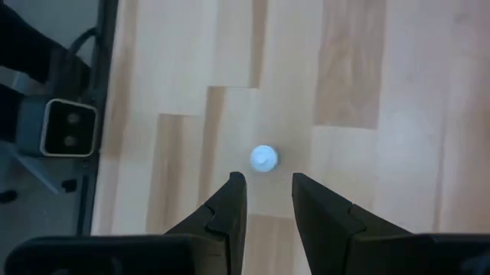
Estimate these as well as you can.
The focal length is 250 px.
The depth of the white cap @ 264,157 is 6.0 in.
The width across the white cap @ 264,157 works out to 0.7 in.
